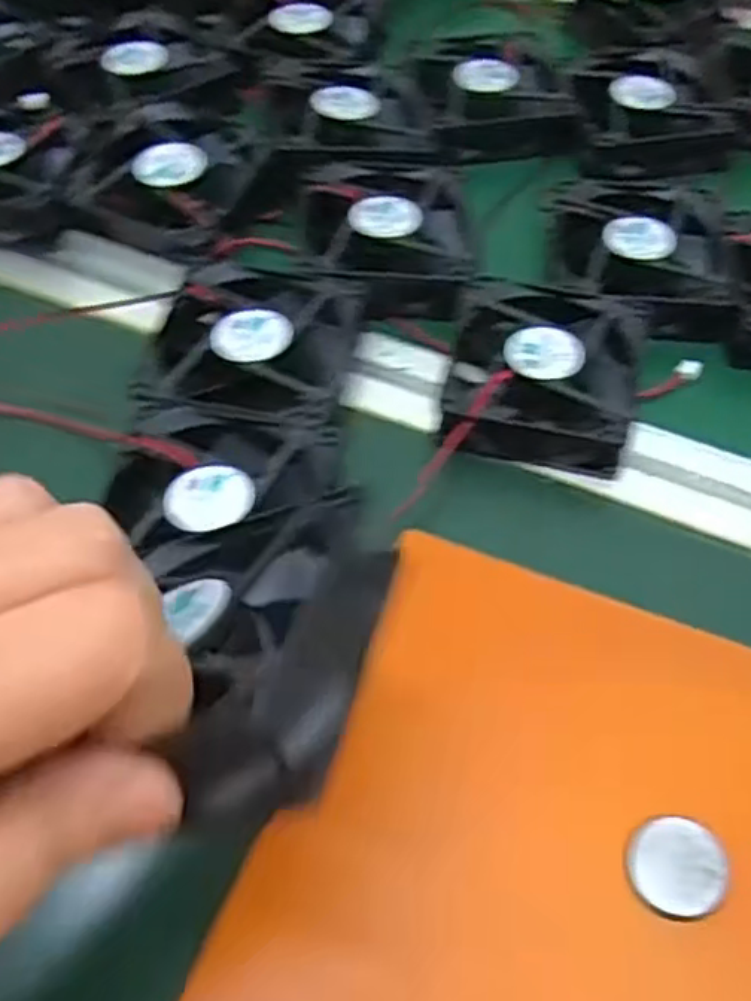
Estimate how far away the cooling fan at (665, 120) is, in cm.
49.9
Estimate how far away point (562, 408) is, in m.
0.377
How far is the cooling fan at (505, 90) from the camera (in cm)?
50.6
